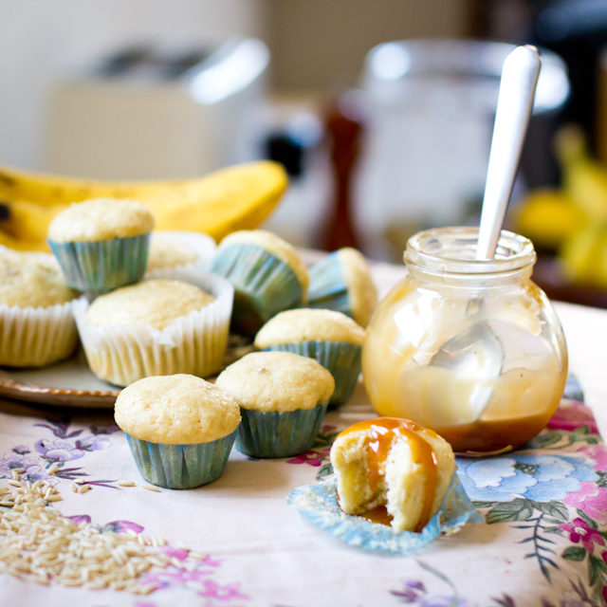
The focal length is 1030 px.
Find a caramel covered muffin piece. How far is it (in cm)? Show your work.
Location: (392, 471)
Opposite edges: (331, 452), (447, 488)
Span in the image = √((447 − 331)² + (488 − 452)²) = 121 px
Actual span ≈ 4.2 cm
Depth = focal length × actual span / span in the image = 1030 × 4.2 / 121 = 35.8 cm
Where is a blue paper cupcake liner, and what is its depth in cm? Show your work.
Location: (377, 533)
Opposite edges: (288, 503), (482, 522)
Span in the image = √((482 − 288)² + (522 − 503)²) = 195 px
Actual span ≈ 6.6 cm
Depth = focal length × actual span / span in the image = 1030 × 6.6 / 195 = 34.9 cm
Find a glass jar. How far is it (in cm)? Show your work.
Location: (467, 343)
Opposite edges: (438, 229), (493, 453)
Span in the image = √((493 − 438)² + (453 − 229)²) = 231 px
Actual span ≈ 8.6 cm
Depth = focal length × actual span / span in the image = 1030 × 8.6 / 231 = 38.3 cm
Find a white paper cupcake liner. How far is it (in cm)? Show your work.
Location: (165, 345)
Opposite edges: (87, 358), (229, 317)
Span in the image = √((229 − 87)² + (358 − 317)²) = 148 px
Actual span ≈ 6.4 cm
Depth = focal length × actual span / span in the image = 1030 × 6.4 / 148 = 44.5 cm
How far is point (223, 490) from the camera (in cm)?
37.6
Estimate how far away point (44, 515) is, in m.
0.36
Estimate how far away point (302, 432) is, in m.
0.40
